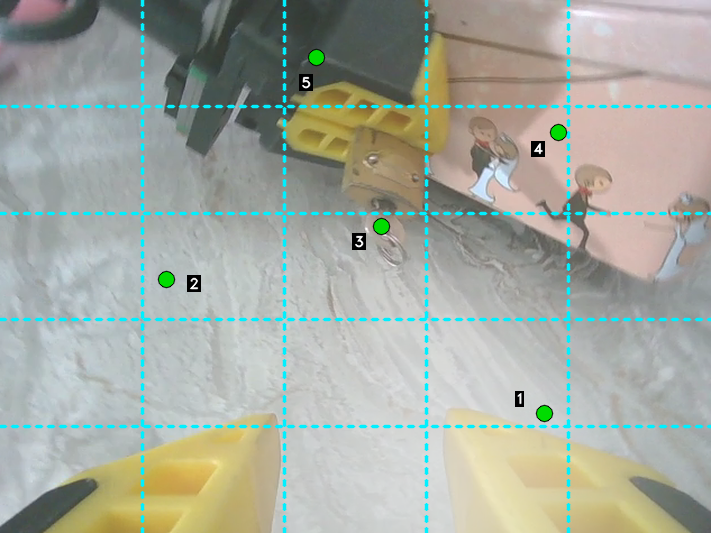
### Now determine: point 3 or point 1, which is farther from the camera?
point 1

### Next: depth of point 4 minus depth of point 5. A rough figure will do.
29 mm

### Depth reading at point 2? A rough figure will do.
223 mm

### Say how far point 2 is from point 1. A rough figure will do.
187 mm

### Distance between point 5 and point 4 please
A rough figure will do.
90 mm

